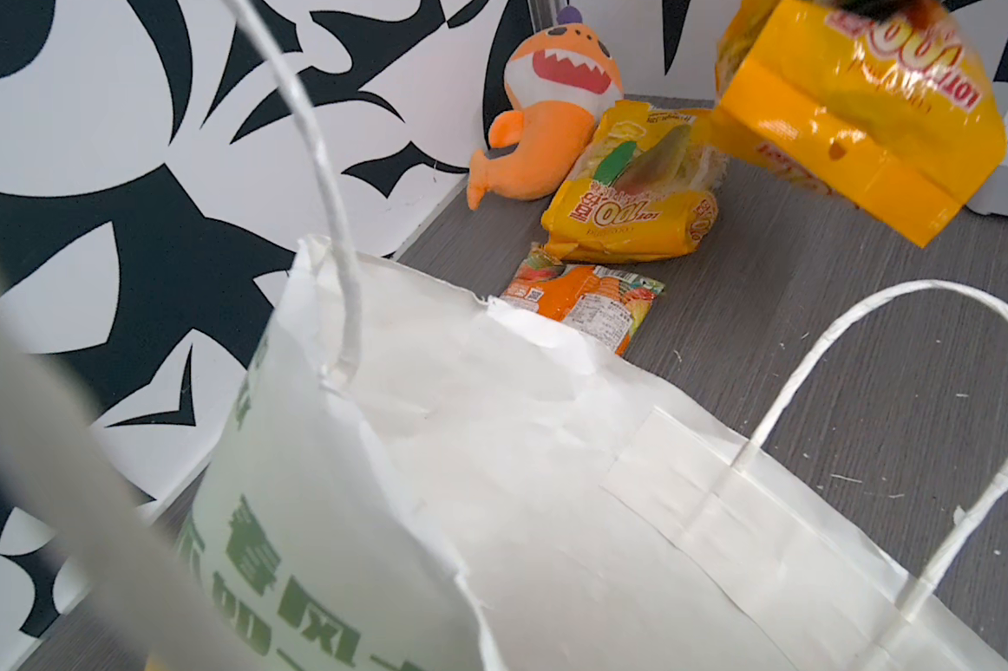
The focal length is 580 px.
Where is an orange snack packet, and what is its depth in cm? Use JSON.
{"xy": [598, 299], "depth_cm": 44.7}
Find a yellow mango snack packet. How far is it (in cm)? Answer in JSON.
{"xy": [632, 209], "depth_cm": 47.8}
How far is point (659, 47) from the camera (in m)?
0.695
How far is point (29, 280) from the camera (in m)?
0.391
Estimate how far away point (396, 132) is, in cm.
60.6
